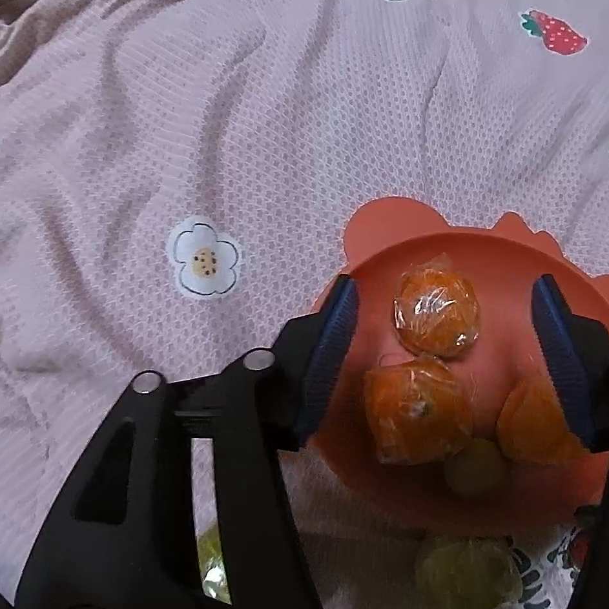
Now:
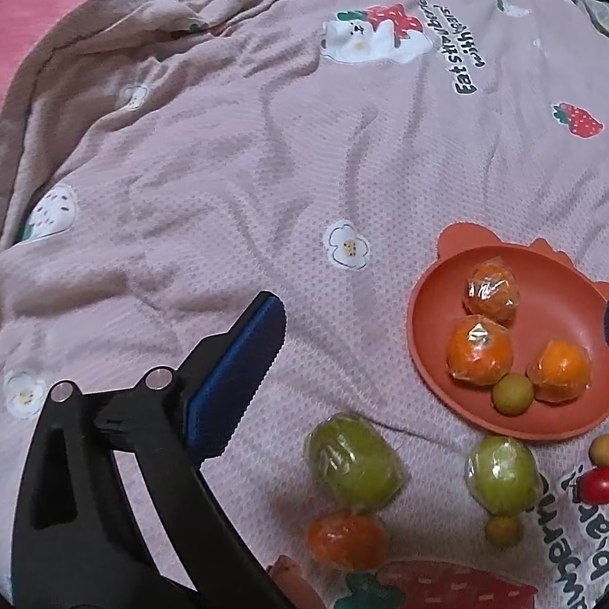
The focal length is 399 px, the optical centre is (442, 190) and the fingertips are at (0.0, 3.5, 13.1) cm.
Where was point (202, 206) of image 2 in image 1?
[15, 223]
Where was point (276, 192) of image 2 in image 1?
[106, 182]
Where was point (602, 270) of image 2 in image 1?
[602, 252]
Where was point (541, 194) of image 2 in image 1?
[509, 139]
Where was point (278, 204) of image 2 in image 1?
[105, 202]
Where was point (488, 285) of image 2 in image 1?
[426, 302]
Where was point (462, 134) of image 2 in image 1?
[390, 56]
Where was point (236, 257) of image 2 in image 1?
[52, 297]
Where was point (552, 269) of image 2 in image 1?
[530, 262]
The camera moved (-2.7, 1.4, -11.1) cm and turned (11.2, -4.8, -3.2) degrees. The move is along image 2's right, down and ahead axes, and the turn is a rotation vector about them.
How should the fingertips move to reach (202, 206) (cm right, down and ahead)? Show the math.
In image 1: (15, 223)
Lens distortion: too large to triangulate
Depth by eye ≈ 21.8 cm
Right of the camera ≈ -15.1 cm
Down from the camera ≈ 1.1 cm
Offset = (right, down, depth) − fingertips = (-15.1, 1.1, 21.8) − (0.0, 3.5, 13.1) = (-15.1, -2.4, 8.7) cm
Is that point where the fingertips would close? no
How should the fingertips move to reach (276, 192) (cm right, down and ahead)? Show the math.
In image 1: (106, 182)
Lens distortion: too large to triangulate
Depth by eye ≈ 25.4 cm
Right of the camera ≈ -11.3 cm
Down from the camera ≈ 0.1 cm
Offset = (right, down, depth) − fingertips = (-11.3, 0.1, 25.4) − (0.0, 3.5, 13.1) = (-11.3, -3.4, 12.3) cm
Is that point where the fingertips would close? no
